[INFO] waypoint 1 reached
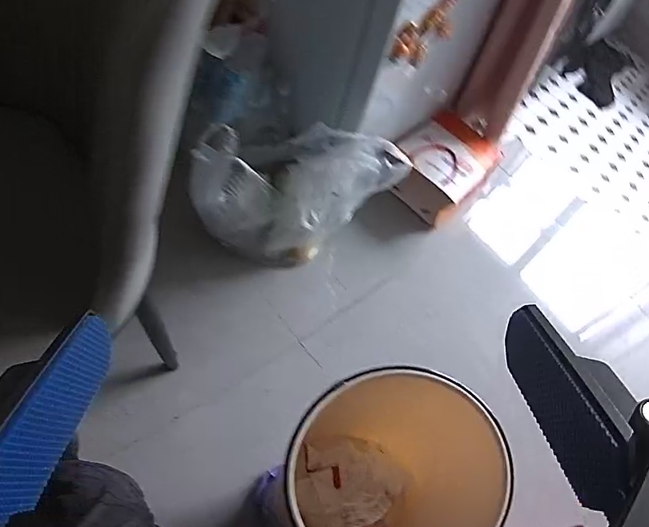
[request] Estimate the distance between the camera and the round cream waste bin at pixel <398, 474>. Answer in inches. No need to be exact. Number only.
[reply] 26
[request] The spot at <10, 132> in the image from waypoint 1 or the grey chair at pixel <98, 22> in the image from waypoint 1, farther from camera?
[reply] spot at <10, 132> in the image from waypoint 1
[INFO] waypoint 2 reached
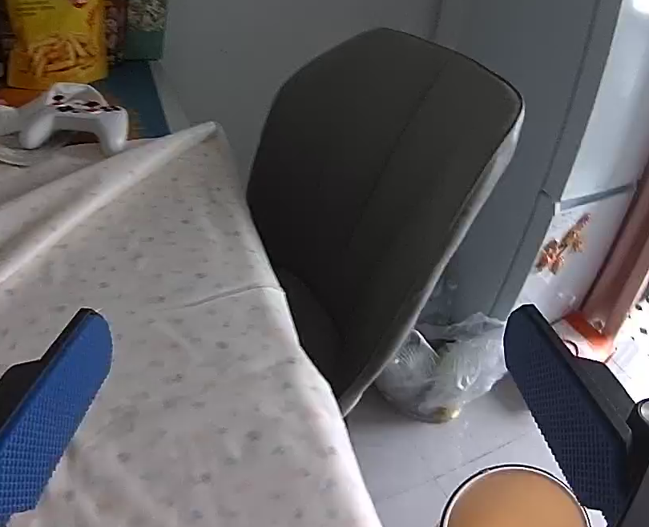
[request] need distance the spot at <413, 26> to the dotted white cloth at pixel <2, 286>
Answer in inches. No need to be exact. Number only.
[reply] 46
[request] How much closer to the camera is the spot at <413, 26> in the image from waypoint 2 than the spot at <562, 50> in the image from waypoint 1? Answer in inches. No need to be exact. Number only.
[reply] 14
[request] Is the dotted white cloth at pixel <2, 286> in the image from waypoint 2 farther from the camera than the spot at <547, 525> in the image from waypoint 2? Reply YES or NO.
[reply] NO
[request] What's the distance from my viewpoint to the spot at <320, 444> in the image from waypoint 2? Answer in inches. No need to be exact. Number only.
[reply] 13
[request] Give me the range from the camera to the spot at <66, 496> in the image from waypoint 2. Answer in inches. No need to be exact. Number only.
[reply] 10
